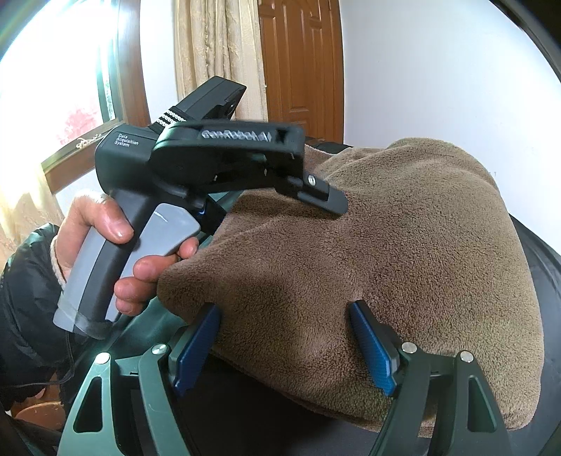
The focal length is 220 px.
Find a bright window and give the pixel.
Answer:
(70,88)

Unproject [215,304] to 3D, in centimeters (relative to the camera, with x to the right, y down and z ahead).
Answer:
(-3.7, 3.1, 10.8)

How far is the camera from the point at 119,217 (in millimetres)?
104

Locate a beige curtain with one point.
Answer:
[217, 53]

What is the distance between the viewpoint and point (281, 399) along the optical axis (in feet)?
0.439

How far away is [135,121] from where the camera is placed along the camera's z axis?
724mm

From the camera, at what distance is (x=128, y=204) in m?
0.112

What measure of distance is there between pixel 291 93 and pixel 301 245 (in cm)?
154.2

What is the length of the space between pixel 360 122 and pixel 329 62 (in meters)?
0.580

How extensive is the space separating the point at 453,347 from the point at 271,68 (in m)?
1.512

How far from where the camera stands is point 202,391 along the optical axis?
0.138m

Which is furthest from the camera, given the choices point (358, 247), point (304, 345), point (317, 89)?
point (317, 89)

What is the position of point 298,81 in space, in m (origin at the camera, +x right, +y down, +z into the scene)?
(0.104, -1.171, 1.224)

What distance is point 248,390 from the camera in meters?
0.140

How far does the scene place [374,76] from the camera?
3.738 feet

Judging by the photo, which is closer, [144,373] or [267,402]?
[144,373]

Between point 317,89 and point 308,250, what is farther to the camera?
point 317,89

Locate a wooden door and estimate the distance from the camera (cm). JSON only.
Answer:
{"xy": [302, 63], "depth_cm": 114.1}

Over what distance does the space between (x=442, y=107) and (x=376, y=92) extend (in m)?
0.528

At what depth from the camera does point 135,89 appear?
622 mm
